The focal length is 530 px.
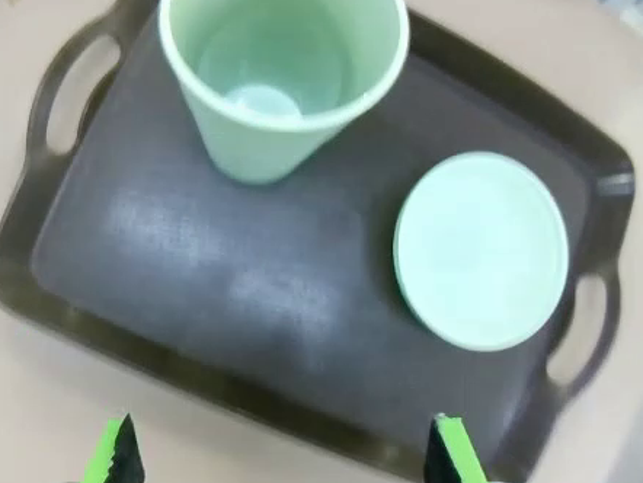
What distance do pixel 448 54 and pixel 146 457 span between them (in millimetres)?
339

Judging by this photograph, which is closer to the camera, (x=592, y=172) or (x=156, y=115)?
(x=156, y=115)

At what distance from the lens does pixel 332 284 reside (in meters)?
0.336

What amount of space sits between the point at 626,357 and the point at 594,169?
155 millimetres

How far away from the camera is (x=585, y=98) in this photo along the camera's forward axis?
1.282 feet

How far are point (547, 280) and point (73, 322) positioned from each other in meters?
0.293

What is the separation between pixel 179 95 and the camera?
32.6 cm

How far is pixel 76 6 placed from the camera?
321 mm

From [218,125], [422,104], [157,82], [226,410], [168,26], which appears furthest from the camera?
[422,104]

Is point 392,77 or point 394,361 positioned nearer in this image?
point 392,77

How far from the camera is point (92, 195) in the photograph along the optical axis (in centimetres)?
31.2

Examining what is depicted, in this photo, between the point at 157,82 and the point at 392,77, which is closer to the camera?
the point at 392,77

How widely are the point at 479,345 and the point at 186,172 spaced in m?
0.205

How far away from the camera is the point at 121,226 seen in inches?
12.37

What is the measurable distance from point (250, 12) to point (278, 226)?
0.453 ft

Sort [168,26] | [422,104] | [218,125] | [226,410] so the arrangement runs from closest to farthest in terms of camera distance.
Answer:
[168,26] < [218,125] < [226,410] < [422,104]

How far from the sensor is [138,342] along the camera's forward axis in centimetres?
30.6

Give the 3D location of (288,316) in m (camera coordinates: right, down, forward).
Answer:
(-0.020, 0.047, 0.330)

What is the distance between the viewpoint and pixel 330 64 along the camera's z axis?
26.5 cm

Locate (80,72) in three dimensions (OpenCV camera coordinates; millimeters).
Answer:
(-159, -117, 319)

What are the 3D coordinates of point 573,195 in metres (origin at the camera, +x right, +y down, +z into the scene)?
(0.195, -0.037, 0.377)

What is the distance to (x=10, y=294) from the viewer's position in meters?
0.282

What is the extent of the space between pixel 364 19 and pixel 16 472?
34.4 centimetres
